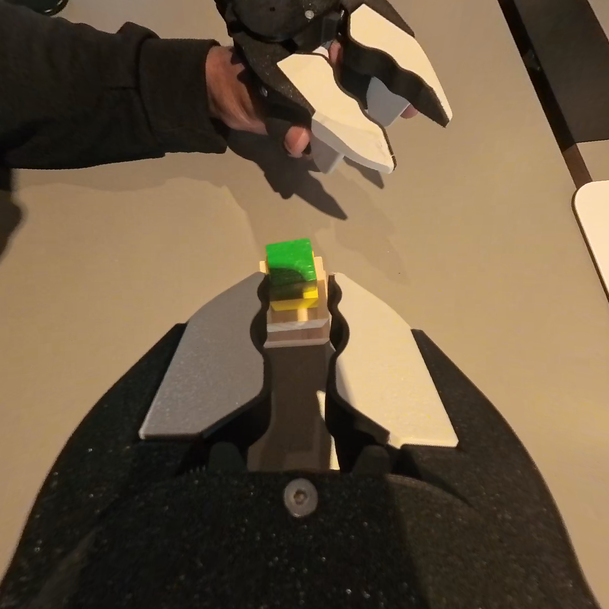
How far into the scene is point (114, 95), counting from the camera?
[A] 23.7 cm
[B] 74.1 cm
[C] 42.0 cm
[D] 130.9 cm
A

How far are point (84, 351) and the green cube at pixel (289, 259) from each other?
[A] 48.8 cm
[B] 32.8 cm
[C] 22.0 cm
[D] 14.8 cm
C

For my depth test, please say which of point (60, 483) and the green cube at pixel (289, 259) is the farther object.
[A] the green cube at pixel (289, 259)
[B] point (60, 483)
A

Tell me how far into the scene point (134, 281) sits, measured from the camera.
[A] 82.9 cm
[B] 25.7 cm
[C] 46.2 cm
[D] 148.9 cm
B

